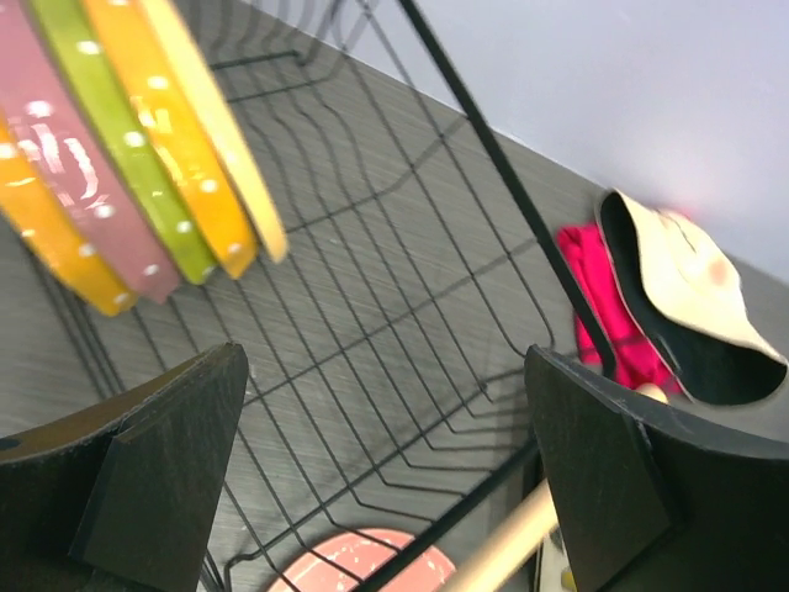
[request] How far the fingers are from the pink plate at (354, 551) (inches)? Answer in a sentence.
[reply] The pink plate at (354, 551) is located 11.8 inches from the end effector's fingertips.
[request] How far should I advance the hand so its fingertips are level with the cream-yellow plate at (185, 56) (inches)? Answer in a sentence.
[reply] Measured along the approach axis, the fingertips are short of the cream-yellow plate at (185, 56) by 6.4 inches.
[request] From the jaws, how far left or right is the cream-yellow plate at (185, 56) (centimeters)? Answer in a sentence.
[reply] The left/right displacement of the cream-yellow plate at (185, 56) relative to the tool tip is 9.9 centimeters to the left.
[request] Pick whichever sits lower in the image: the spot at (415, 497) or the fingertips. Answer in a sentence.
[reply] In the image, the spot at (415, 497) appears lower than the fingertips.
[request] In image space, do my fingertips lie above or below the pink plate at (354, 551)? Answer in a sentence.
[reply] The fingertips appear above the pink plate at (354, 551) in the image.
